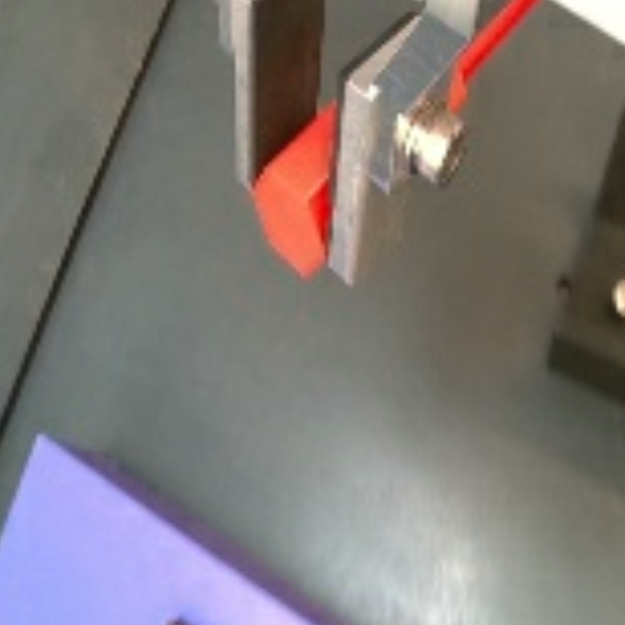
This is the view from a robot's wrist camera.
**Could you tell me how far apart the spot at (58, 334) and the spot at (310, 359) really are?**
~0.161 m

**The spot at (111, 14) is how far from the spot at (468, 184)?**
~0.229 m

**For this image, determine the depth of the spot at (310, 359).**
~0.331 m

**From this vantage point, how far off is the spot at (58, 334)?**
~0.379 m

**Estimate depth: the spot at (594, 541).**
~0.278 m

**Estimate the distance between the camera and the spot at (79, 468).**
~0.292 m

